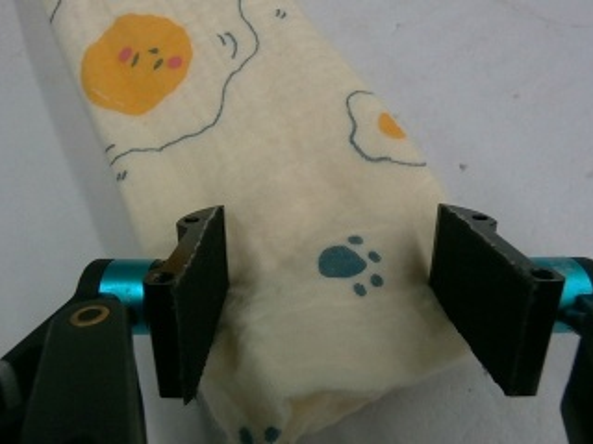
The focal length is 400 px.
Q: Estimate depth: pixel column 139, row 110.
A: 10.8cm
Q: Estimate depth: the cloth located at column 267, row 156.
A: 10.3cm
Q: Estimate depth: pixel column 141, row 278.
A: 7.1cm
